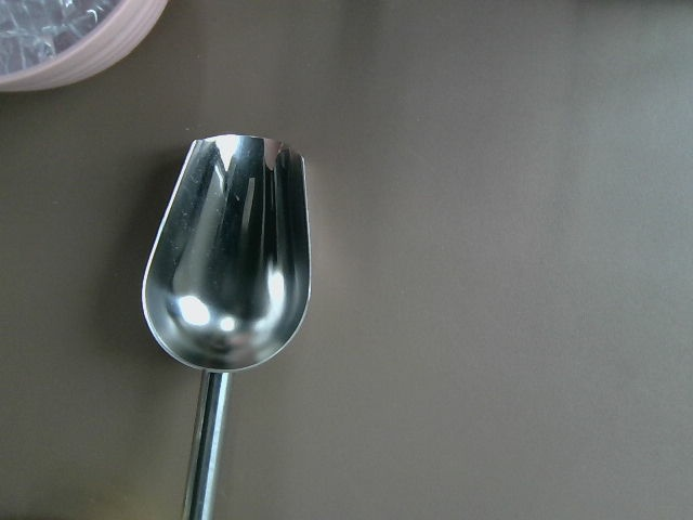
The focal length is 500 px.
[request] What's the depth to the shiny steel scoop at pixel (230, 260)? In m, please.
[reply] approximately 0.313 meters
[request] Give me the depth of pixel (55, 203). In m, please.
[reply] approximately 0.332 meters
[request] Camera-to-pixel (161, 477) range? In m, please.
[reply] approximately 0.342 meters
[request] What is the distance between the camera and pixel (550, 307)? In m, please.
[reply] approximately 0.340 meters
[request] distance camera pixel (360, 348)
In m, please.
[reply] approximately 0.340 meters
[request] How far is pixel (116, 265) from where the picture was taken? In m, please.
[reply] approximately 0.334 meters
